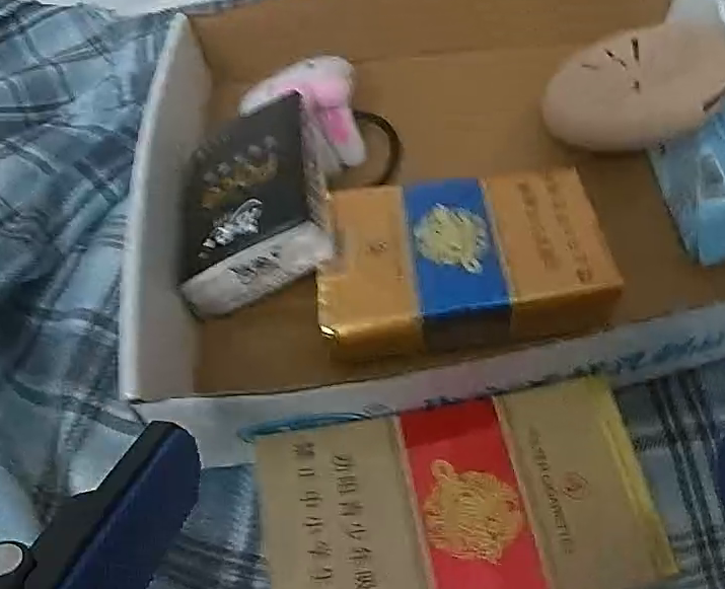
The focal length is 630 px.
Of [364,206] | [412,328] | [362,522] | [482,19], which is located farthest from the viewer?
[482,19]

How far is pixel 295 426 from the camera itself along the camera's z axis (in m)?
0.14

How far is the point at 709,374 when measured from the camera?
16.8 centimetres

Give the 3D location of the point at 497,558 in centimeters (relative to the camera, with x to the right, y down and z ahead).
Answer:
(2.7, 5.7, 12.3)

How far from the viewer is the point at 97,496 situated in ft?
0.28

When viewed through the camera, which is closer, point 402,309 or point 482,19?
point 402,309

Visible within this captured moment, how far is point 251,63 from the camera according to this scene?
26.1cm

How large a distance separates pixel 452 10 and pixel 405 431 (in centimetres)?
19.6

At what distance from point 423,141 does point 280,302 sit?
9.0 centimetres

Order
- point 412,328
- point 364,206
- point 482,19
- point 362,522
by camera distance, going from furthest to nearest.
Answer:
point 482,19 → point 364,206 → point 412,328 → point 362,522

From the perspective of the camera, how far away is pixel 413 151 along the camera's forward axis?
0.762ft

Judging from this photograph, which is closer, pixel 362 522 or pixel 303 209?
pixel 362 522

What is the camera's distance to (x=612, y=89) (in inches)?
8.11

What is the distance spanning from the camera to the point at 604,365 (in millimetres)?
147

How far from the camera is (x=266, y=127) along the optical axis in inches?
7.64

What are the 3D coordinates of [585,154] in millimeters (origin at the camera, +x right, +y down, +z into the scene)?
(85, -53, 223)

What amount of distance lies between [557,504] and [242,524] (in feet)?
0.27

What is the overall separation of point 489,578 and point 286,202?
4.33 inches

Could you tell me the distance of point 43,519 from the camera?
147 millimetres

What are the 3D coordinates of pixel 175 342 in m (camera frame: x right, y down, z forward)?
(-0.052, 0.014, 0.169)

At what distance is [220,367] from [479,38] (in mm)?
188

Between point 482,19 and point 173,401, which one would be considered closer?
point 173,401

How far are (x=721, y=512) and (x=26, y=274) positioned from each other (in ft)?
0.77
